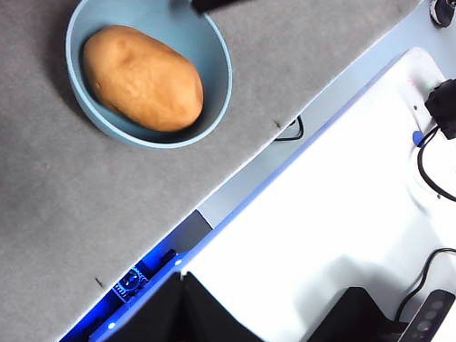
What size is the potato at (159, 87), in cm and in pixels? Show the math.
Real size ≈ 9.0 cm
Edge pixels: (84, 48), (201, 109)
Size in the image = √((201 − 84)² + (109 − 48)²) = 132 px
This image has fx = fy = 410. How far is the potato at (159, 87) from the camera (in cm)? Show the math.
Depth = focal length × real size / size in the image = 410 × 9.0 / 132 = 28.0 cm
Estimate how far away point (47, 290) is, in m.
0.282
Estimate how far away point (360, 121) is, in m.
0.426
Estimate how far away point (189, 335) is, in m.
0.109
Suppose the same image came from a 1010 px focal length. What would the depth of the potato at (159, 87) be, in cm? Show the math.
Depth = focal length × real size / size in the image = 1010 × 9.0 / 132 = 68.9 cm
